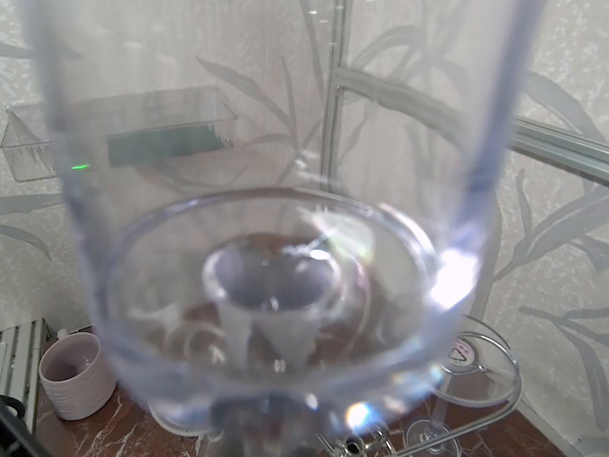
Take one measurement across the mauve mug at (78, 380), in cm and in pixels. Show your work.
True span ≈ 13.3 cm
Edges: (58, 334), (93, 413)
Span in the image = √((93 − 58)² + (413 − 334)²) = 86 px
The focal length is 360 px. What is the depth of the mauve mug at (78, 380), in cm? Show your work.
Depth = focal length × true span ÷ span in the image = 360 × 13.3 ÷ 86 = 55.7 cm
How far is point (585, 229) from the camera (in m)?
0.468
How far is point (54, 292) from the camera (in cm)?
73.9
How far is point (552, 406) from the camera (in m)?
0.558
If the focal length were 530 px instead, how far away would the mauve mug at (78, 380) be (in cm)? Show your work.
Depth = focal length × true span ÷ span in the image = 530 × 13.3 ÷ 86 = 82.0 cm
